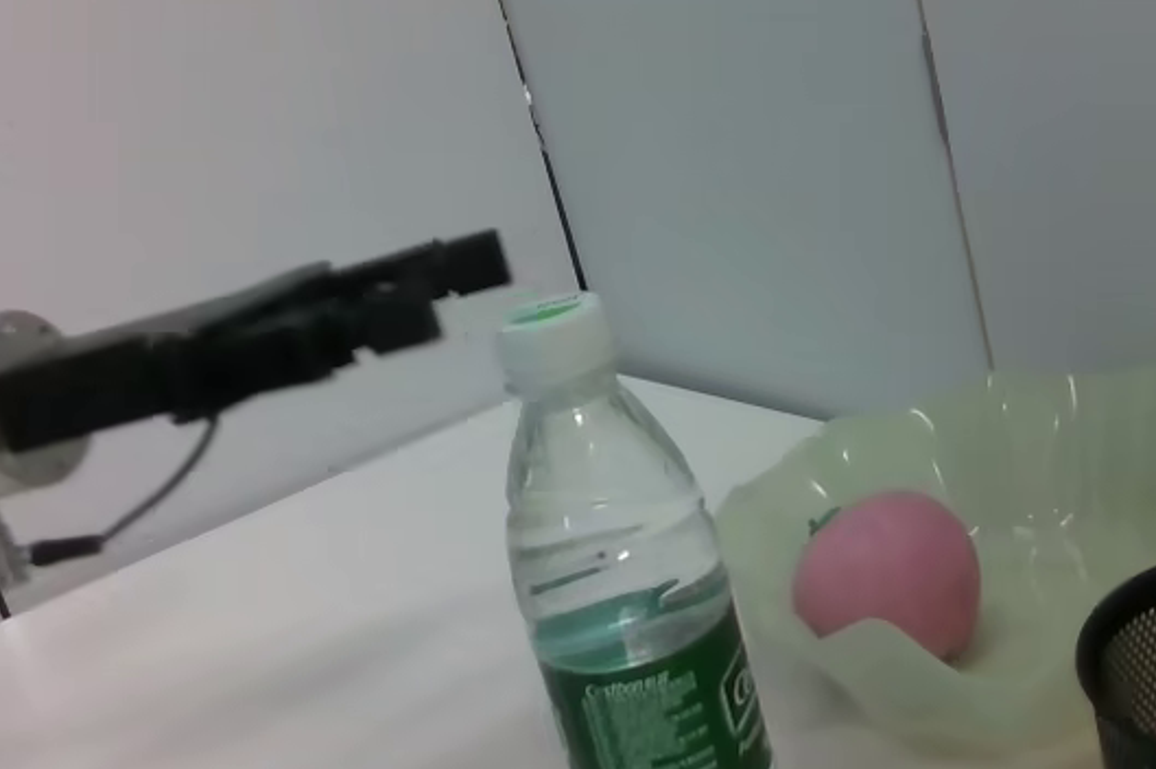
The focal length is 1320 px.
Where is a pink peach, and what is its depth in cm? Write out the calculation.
Location: (888, 571)
Edges: (802, 551), (978, 585)
Size in the image = √((978 − 802)² + (585 − 551)²) = 179 px
Actual size ≈ 6.1 cm
Depth = focal length × actual size / size in the image = 1320 × 6.1 / 179 = 45.0 cm
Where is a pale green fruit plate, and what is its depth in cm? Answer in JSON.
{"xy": [1113, 475], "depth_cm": 52.3}
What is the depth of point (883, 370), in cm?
67.4
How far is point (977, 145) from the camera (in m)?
0.56
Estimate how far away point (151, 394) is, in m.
0.39
